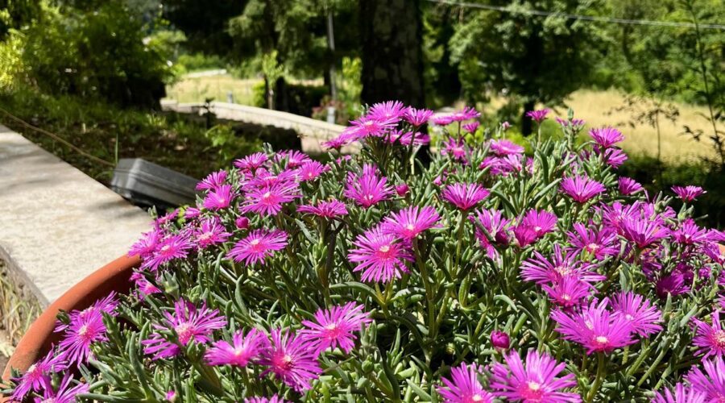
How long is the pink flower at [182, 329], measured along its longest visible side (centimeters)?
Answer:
5 centimetres
